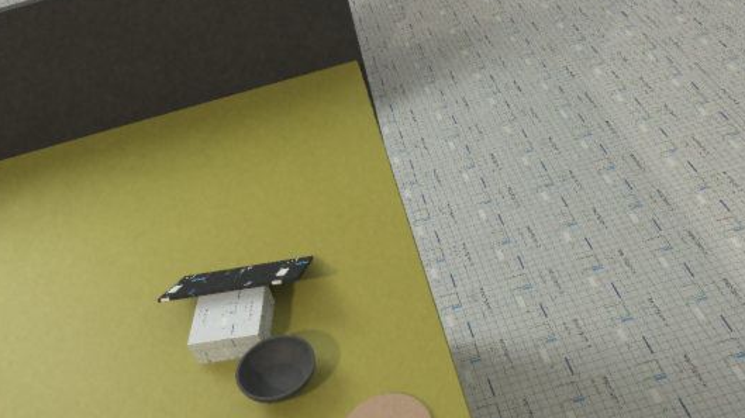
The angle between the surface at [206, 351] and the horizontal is 90 deg.
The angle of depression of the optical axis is 38 deg.
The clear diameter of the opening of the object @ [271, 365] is 79 millimeters.
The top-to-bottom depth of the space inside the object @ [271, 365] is 24 millimeters.
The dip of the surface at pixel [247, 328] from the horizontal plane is 1 deg.
